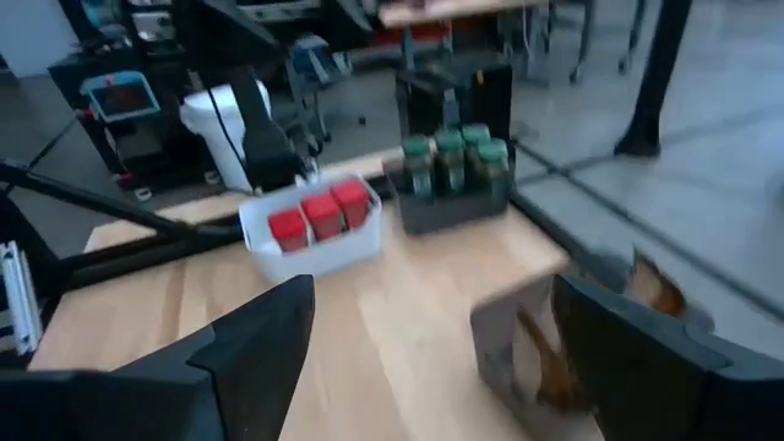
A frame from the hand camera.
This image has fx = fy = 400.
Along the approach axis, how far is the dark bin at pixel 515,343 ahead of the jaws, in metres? Approx. 0.200 metres.
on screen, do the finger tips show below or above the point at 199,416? Above.
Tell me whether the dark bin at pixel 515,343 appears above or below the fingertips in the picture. Below.
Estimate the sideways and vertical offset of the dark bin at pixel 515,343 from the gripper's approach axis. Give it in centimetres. Right: 9.9 centimetres and down: 17.2 centimetres.
